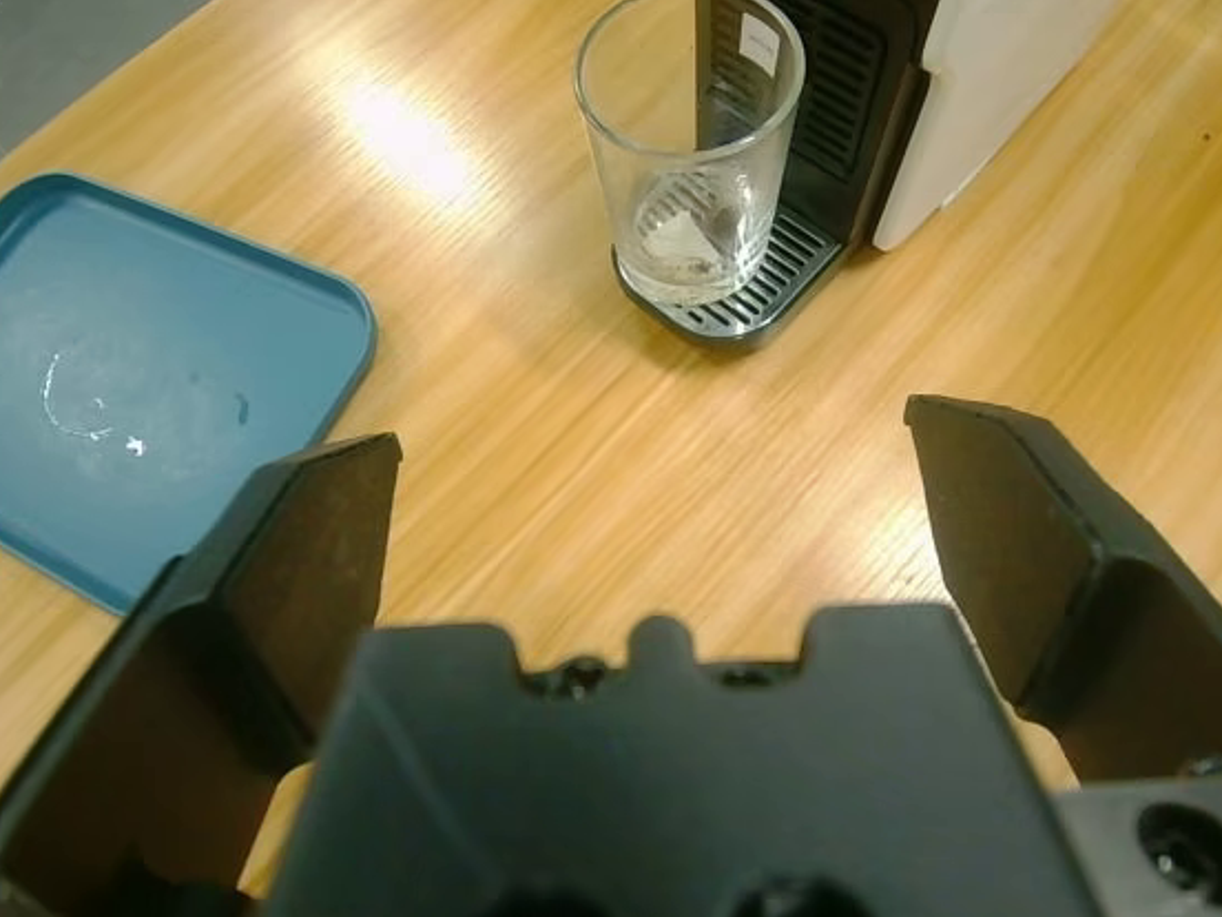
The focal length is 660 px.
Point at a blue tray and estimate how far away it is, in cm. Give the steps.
Position in the image: (131, 355)
Endpoints: (13, 552), (207, 229)
Size in the image = √((207 − 13)² + (552 − 229)²) = 377 px
Physical size ≈ 17.1 cm
Depth = focal length × physical size ÷ size in the image = 660 × 17.1 ÷ 377 = 29.9 cm
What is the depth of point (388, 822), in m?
0.045
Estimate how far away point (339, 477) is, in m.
0.100
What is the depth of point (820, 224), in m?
0.284
